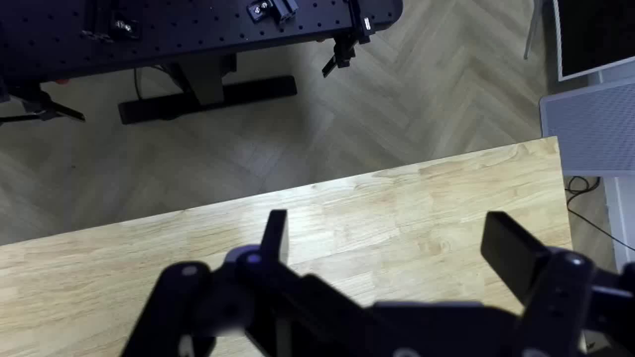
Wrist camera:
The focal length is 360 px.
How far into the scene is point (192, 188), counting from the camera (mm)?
1501mm

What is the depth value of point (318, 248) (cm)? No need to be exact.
68cm

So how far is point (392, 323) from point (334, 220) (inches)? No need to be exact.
24in

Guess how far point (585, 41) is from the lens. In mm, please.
1722mm

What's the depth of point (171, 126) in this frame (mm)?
1478mm

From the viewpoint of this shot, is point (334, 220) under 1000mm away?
Yes

